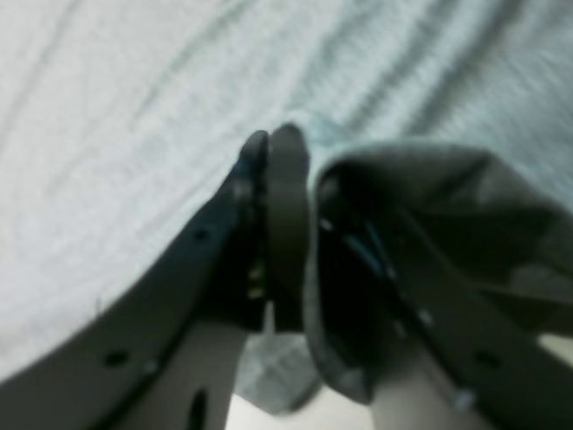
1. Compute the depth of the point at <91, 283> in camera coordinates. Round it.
It's 12 in away.
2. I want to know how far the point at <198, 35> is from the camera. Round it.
Roughly 11 in.
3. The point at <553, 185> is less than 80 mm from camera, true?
no
